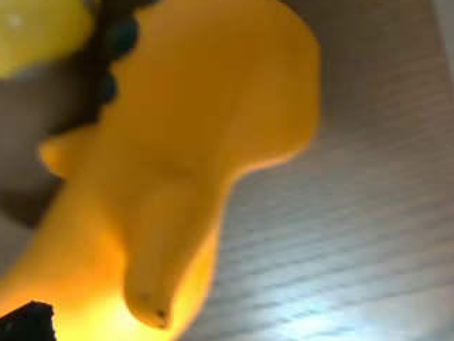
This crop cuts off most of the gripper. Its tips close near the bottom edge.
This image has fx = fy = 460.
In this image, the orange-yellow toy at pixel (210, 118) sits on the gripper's left.
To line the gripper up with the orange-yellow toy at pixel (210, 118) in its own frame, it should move 1.5 centimetres to the left and 2.8 centimetres up.
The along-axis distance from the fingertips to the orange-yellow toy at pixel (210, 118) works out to 5.0 centimetres.
